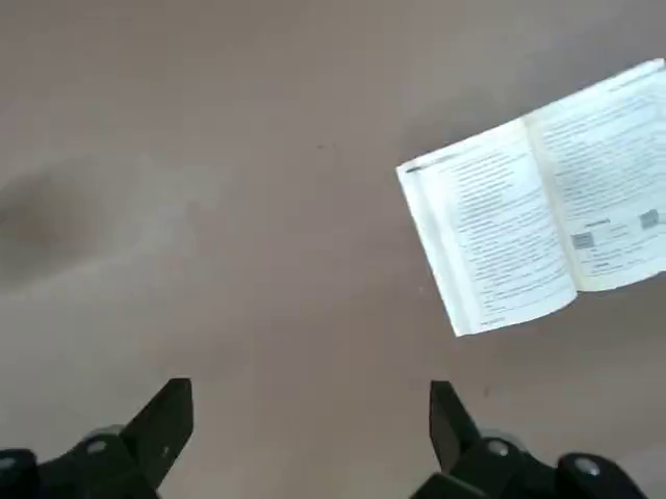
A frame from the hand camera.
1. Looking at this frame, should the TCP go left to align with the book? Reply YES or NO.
NO
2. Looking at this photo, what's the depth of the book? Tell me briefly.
In camera coordinates, the book has a depth of 489 millimeters.
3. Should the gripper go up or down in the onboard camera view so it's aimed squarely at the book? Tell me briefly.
In the gripper's camera frame, the direction toward the book is up.
